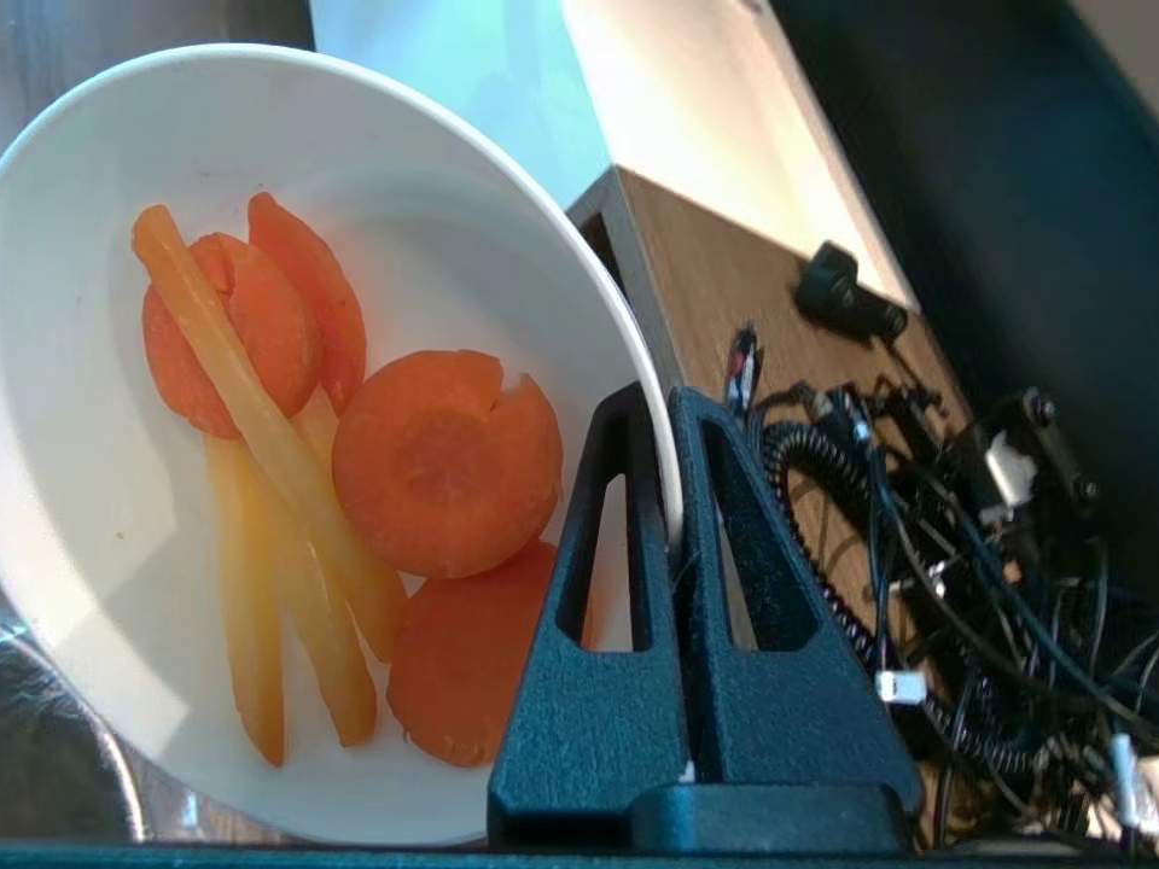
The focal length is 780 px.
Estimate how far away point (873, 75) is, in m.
0.791
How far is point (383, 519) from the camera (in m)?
0.147
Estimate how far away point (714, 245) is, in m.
0.494
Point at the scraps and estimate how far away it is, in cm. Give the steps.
Pixel: (440, 464)
Edge pixels: (312, 230), (445, 759)
Size in pixels = √((445 - 312)² + (759 - 230)²) = 545 px
Real size ≈ 10.3 cm
Distance = focal length × real size / size in pixels = 780 × 10.3 / 545 = 14.7 cm
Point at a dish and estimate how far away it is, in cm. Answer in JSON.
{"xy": [67, 483], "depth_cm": 14.5}
